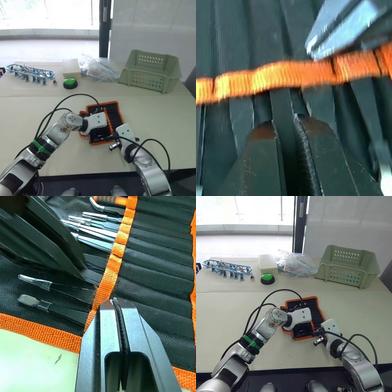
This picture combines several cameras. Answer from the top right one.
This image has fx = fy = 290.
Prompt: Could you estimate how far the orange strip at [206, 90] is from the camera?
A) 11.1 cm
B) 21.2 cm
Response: A

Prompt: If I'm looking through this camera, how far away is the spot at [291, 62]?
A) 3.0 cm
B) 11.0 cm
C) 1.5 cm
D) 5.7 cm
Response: B

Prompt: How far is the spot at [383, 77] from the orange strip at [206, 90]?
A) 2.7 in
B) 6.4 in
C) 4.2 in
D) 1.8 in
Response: A

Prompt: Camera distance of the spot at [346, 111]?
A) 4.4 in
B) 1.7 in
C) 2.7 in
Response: A

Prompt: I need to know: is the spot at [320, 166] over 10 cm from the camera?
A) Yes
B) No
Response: B

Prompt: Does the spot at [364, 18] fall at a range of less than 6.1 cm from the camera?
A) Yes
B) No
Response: B

